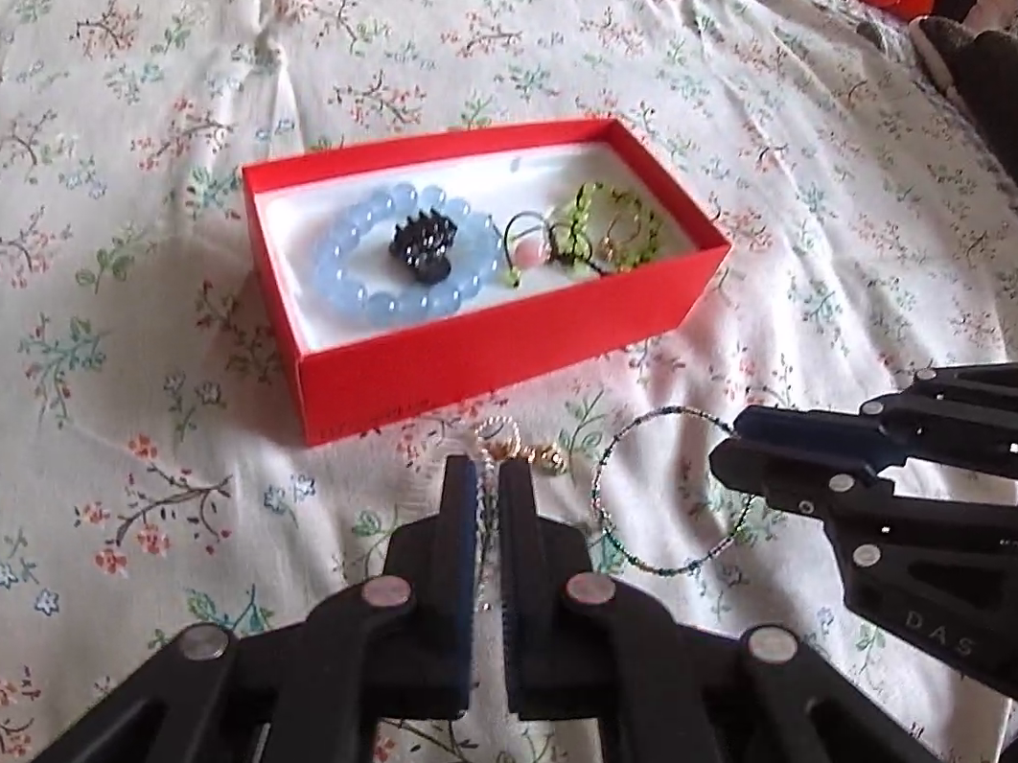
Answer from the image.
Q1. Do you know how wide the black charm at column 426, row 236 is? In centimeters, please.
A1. Approx. 2.3 cm.

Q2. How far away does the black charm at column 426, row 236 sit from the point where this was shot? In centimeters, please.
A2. Approx. 20.6 cm.

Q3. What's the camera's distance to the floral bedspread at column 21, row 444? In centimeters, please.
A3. Approx. 17.0 cm.

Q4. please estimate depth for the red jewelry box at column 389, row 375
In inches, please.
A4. Approx. 7.4 in.

